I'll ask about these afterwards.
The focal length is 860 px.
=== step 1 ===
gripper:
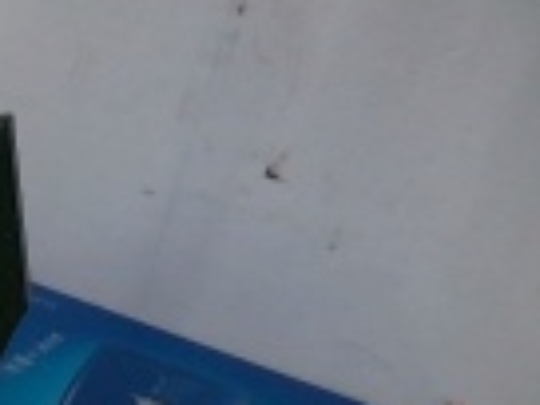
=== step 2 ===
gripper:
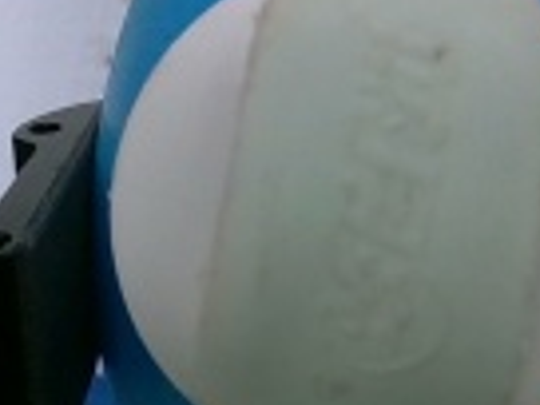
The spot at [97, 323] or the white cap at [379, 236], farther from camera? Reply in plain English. That's the spot at [97, 323].
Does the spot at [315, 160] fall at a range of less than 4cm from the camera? no
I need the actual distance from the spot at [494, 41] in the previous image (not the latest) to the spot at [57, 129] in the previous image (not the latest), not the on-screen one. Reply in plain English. Estimated: 20.3cm.
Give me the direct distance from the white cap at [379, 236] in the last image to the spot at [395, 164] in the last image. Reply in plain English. Around 0.6cm, point to point.
